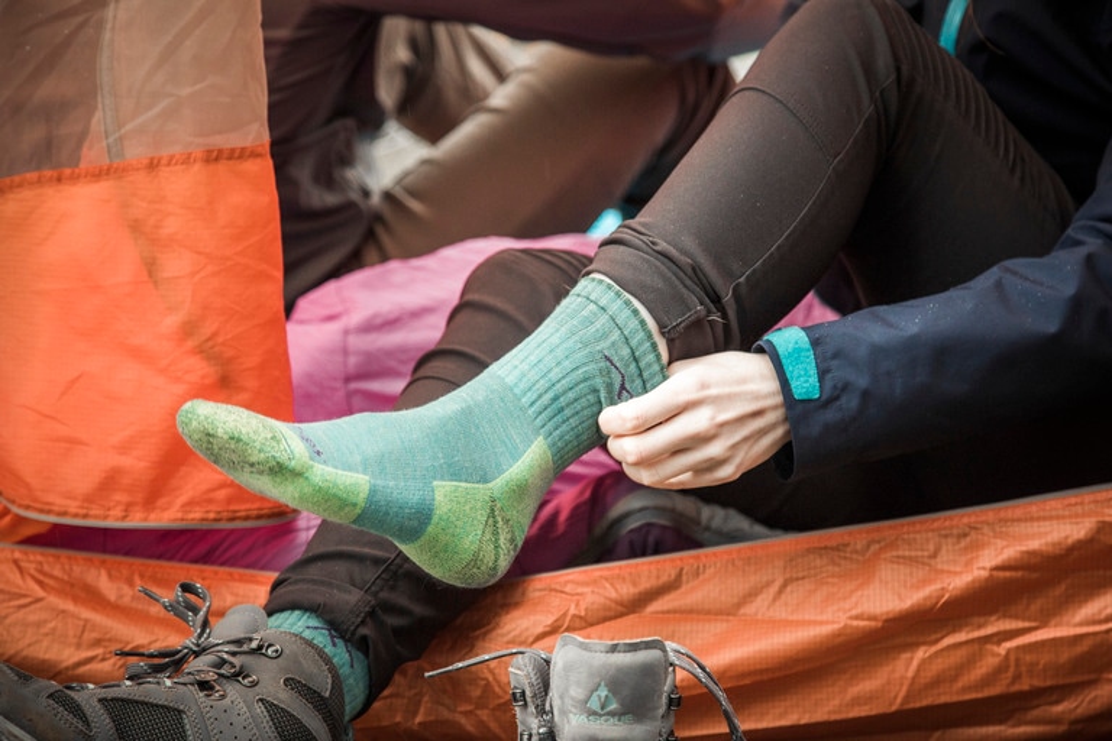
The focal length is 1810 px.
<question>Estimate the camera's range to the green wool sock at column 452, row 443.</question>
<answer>109.6 centimetres</answer>
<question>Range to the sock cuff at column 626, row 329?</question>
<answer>110.7 centimetres</answer>
